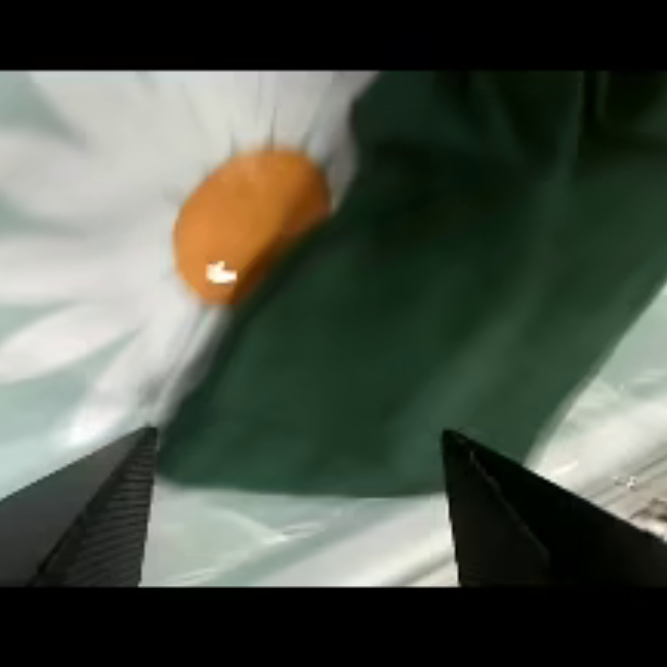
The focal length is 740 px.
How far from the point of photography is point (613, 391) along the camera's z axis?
31.7 centimetres

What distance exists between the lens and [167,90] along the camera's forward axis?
0.140 meters

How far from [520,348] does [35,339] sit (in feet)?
0.524

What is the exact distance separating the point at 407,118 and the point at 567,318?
11.4 cm

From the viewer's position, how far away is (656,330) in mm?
307

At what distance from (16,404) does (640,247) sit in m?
0.202

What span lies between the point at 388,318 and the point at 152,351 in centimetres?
6.8

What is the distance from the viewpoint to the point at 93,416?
0.172 m

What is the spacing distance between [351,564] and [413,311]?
11.7 cm

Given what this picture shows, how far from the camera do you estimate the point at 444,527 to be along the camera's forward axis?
303 mm

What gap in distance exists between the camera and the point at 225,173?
0.156m

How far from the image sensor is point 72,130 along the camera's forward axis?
0.440 ft

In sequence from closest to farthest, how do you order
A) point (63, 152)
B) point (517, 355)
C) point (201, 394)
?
point (63, 152), point (201, 394), point (517, 355)

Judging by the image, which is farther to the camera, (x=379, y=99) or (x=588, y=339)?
(x=588, y=339)

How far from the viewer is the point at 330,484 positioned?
23.6 cm

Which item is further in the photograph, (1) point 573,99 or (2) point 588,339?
(2) point 588,339

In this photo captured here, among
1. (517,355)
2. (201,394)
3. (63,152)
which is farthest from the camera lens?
(517,355)

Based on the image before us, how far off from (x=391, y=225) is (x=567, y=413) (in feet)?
0.500

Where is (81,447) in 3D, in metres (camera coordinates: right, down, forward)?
(-0.061, 0.027, 0.175)

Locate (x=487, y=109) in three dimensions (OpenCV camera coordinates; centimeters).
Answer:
(3.8, -5.5, 18.2)

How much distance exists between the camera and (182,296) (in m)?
0.167

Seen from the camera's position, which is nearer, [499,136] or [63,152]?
[63,152]

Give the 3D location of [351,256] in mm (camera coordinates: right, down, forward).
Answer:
(5, -19, 186)
